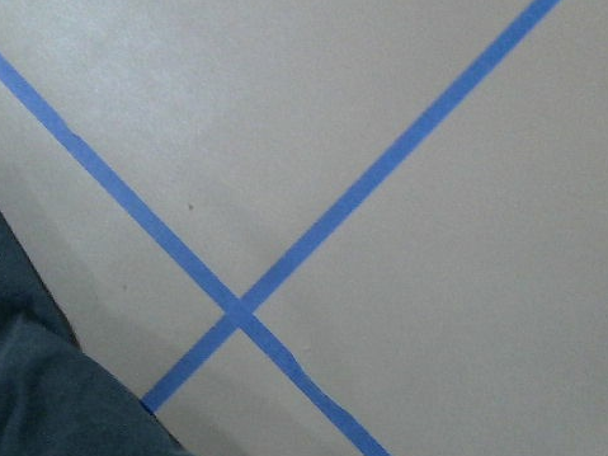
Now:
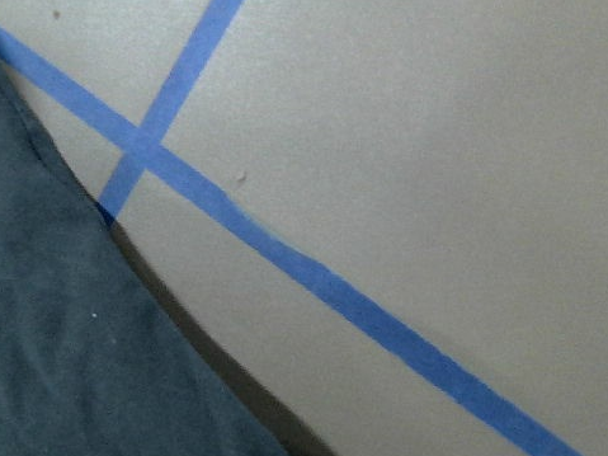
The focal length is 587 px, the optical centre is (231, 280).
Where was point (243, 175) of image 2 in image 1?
[308, 347]
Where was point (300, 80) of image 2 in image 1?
[353, 297]
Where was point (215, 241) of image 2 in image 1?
[280, 386]
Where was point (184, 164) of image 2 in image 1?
[267, 330]
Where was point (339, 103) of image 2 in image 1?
[375, 317]
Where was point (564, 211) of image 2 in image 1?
[491, 408]
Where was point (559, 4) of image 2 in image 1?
[502, 294]
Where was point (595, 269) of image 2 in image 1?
[503, 443]
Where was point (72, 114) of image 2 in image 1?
[189, 277]
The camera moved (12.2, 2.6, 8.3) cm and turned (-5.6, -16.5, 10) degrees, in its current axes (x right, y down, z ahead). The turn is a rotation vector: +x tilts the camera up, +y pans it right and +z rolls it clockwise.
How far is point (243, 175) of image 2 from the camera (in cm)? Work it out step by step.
Same point in image 1: (308, 347)
Lens distortion: small
Corrected for the turn = (308, 347) rotated by (5.6, 16.5, -10) degrees = (497, 261)
Shift in x = 497 − 243 = 254 px
Pixels from centre = 497 − 231 = 266 px
Depth = (focal length × move right − pixels from centre × move ahead) ÷ shift = (587 × 12.2 − 266 × 8.3) ÷ 254 = (7161.4 − 2207.8) ÷ 254 = 4953.6 ÷ 254 = 19.5 cm
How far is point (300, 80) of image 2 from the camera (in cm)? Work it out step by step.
Same point in image 1: (353, 297)
Lens distortion: small
Corrected for the turn = (353, 297) rotated by (5.6, 16.5, -10) degrees = (542, 198)
Shift in x = 542 − 300 = 242 px
Pixels from centre = 542 − 231 = 311 px
Depth = (focal length × move right − pixels from centre × move ahead) ÷ shift = (587 × 12.2 − 311 × 8.3) ÷ 242 = (7161.4 − 2581.3) ÷ 242 = 4580.1 ÷ 242 = 18.9 cm
